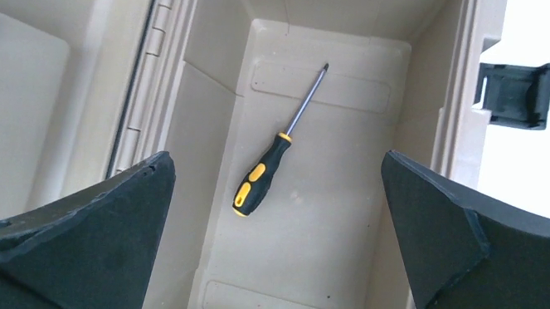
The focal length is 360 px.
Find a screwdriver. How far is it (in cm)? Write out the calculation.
Position in the image: (253, 188)
Opposite edges: (237, 213), (327, 70)
Size in pixels = √((327 - 237)² + (213 - 70)²) = 169 px
Actual size ≈ 19.6 cm
Depth = focal length × actual size / size in pixels = 360 × 19.6 / 169 = 41.8 cm
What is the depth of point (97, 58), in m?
0.258
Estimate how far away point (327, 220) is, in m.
0.409
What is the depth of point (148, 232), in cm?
11.7
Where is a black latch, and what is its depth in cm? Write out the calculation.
Position in the image: (517, 91)
Opposite edges: (509, 126), (516, 66)
Size in pixels = √((516 - 509)² + (126 - 66)²) = 60 px
Actual size ≈ 4.8 cm
Depth = focal length × actual size / size in pixels = 360 × 4.8 / 60 = 28.8 cm
